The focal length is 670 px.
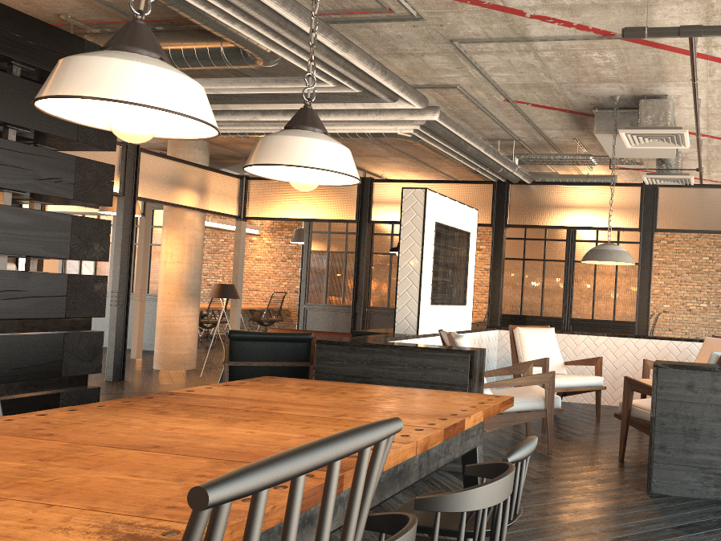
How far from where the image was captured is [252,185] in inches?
419

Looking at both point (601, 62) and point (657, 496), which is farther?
point (601, 62)

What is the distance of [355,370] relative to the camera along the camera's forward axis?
4885mm

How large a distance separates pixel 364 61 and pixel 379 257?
20.2ft

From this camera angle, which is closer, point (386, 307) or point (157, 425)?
point (157, 425)

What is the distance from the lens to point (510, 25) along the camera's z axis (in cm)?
465

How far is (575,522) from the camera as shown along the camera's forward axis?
3386 millimetres

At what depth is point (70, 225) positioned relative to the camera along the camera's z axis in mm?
5168

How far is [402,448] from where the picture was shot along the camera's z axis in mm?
1791

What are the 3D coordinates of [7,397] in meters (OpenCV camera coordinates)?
(-2.04, 0.78, 4.92)

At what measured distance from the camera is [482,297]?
1381 cm

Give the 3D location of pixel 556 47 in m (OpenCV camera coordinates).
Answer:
(1.43, -1.69, 4.89)

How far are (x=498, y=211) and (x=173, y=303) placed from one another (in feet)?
14.6

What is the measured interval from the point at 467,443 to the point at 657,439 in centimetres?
211

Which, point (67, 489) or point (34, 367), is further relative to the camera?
point (34, 367)

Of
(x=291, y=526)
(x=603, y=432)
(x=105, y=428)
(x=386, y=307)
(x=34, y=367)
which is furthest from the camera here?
(x=386, y=307)

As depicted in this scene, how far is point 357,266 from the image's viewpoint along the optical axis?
9750 millimetres

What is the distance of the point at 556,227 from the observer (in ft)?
27.4

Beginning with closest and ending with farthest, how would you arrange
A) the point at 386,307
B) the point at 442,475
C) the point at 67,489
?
the point at 67,489, the point at 442,475, the point at 386,307

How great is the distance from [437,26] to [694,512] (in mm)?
3704

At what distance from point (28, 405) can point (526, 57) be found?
13.5 feet

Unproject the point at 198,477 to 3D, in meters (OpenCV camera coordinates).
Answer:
(-0.32, 0.43, 1.55)

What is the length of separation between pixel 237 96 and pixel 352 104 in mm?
968
